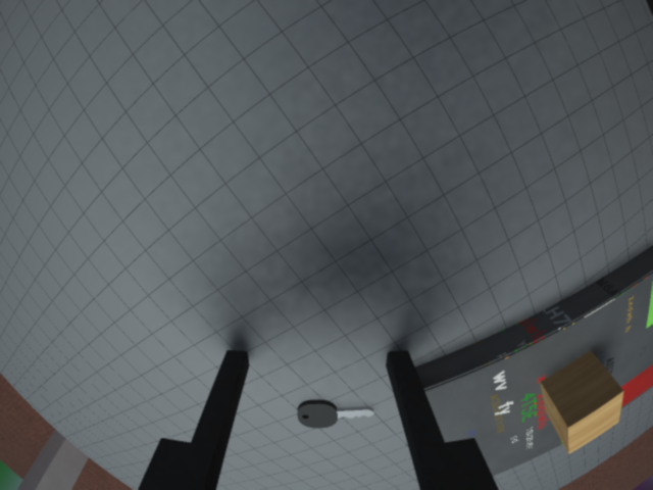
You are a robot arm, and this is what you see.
In image terms, is the book seen at <533, 350> left of the end effector?
[A] Yes
[B] No
[B] No
Find which of the key seen at <327, 412> and the cube seen at <582, 401> is closer to the robot's fingertips.
[A] the key
[B] the cube
[A] the key
With respect to the gripper, is pixel <108, 441> located on the left or on the right?
[A] left
[B] right
[A] left
Horizontally speaking, is pixel <137, 400> right of the tool tip?
[A] No
[B] Yes
[A] No
What's the approach distance from the fingertips to pixel <361, 448>? (Unit: millimeters)
10mm
